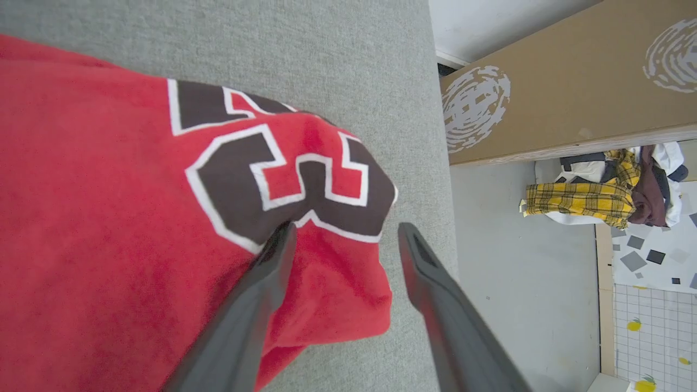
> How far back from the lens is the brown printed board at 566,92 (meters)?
0.498 m
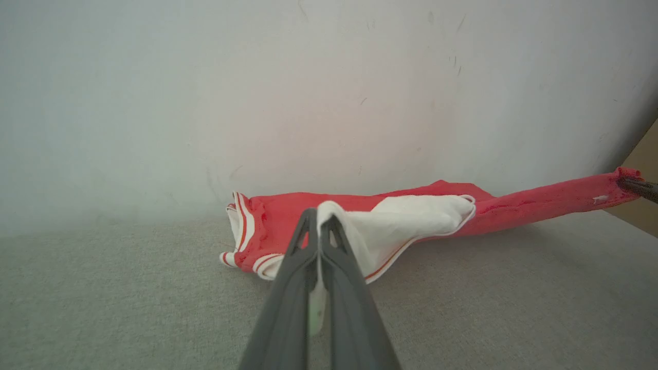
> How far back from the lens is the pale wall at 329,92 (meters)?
0.386 m
